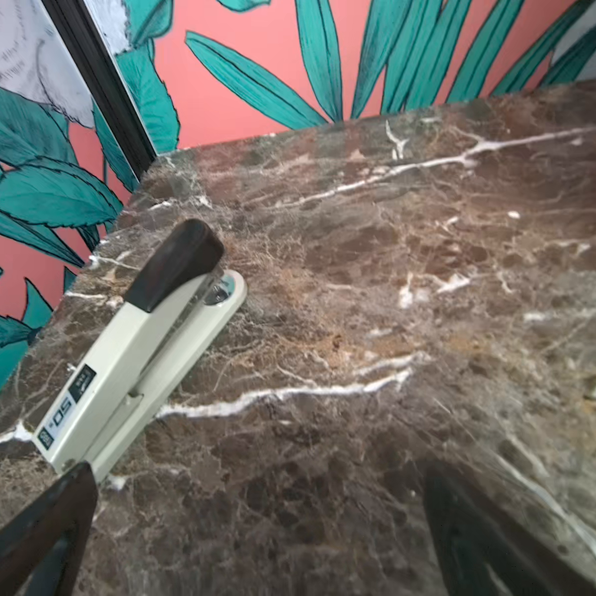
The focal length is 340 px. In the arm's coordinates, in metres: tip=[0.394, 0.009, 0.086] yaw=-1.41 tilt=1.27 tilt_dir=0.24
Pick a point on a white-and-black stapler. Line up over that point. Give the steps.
White-and-black stapler: pixel (131, 361)
Spot straight below the gripper: (297, 540)
Error right in the image: about -0.077 m
Error up in the image: about 0.073 m
Image right, in the arm's axes = (cos(yaw), sin(yaw)) = (cos(-1.41), sin(-1.41)) = (0.160, -0.987)
Image up, in the arm's axes = (-sin(yaw), cos(yaw)) = (0.987, 0.160)
Move = error right * image right + error up * image up = -0.077 * (0.160, -0.987) + 0.073 * (0.987, 0.160) = (0.060, 0.088) m
Target = tip + move = (0.394, 0.009) + (0.060, 0.088) = (0.454, 0.097) m
Length of the move = sqrt(0.060^2 + 0.088^2) = 0.107 m
Lined up to begin with (within 0.02 m)? 0.107 >= 0.02, so no
